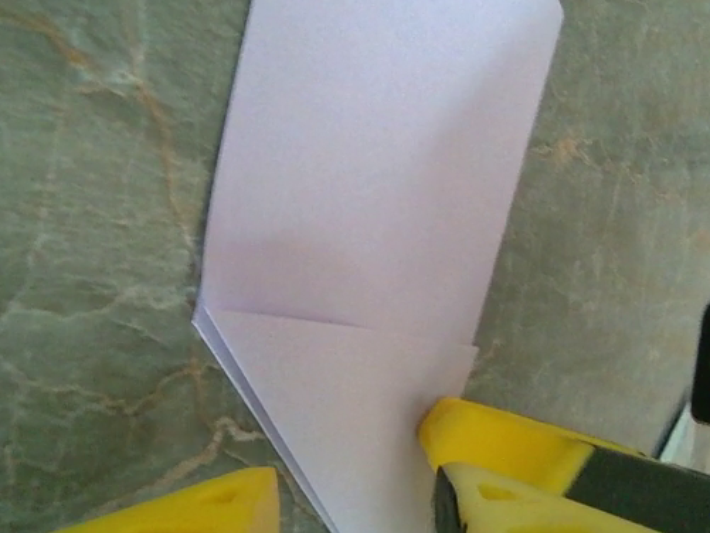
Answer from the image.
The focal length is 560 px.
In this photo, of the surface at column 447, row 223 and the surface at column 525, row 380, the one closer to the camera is the surface at column 447, row 223.
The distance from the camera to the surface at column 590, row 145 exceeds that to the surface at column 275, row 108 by 109 millimetres.
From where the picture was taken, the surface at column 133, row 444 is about 95 millimetres away.
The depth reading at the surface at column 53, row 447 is 85 millimetres.
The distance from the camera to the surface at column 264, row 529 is 82 millimetres.
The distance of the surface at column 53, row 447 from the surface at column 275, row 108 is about 69 millimetres.
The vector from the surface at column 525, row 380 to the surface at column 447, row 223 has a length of 87 millimetres.
